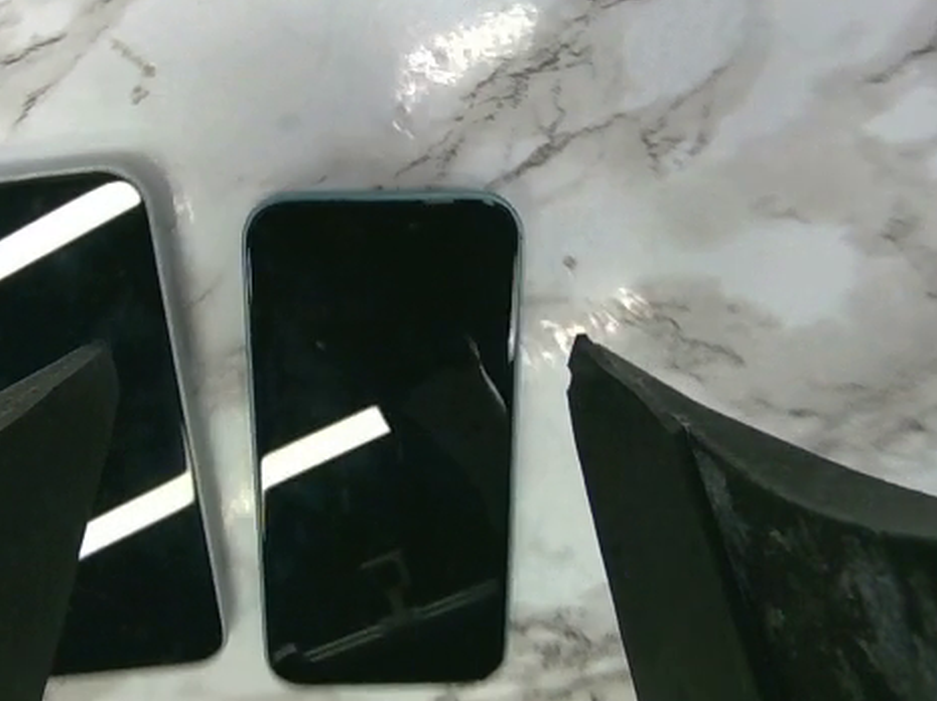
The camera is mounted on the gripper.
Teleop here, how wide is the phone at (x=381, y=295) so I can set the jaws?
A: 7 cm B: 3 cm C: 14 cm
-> A: 7 cm
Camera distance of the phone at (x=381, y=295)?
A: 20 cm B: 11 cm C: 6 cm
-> A: 20 cm
